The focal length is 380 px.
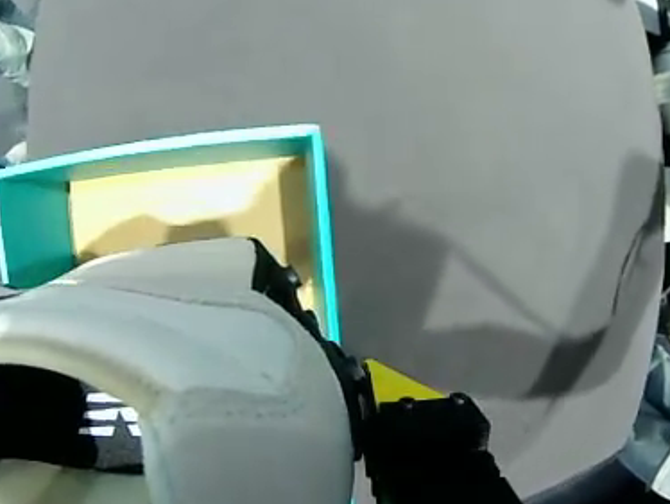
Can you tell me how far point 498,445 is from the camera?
0.503m

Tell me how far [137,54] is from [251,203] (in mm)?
227

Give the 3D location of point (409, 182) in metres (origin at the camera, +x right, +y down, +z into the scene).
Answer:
(0.084, -0.079, 0.418)

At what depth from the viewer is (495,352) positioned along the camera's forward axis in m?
0.471

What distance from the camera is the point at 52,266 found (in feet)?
1.072

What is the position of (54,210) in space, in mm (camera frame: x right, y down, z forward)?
(-312, -39, 335)

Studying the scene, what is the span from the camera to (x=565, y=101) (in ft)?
1.401

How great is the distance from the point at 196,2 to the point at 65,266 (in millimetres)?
338

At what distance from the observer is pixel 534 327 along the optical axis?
0.474m

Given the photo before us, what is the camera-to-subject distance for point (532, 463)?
52.7cm

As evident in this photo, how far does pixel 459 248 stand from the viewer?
17.28 inches

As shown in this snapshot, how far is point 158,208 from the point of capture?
1.254ft

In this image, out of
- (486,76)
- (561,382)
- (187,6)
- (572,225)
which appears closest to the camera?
(187,6)

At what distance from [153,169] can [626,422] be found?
92.9 centimetres

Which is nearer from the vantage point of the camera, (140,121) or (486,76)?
(140,121)

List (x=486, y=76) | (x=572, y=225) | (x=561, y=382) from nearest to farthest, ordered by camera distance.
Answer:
(x=486, y=76)
(x=572, y=225)
(x=561, y=382)

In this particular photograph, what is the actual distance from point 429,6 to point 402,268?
32.4 centimetres

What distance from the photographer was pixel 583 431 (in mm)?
534

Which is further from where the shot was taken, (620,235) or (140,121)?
(620,235)

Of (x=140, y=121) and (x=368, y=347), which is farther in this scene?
(x=368, y=347)

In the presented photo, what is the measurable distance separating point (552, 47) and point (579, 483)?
2.131 meters

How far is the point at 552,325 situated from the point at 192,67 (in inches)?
22.80

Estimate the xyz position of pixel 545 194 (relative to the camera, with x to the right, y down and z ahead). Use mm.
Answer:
(278, -73, 444)
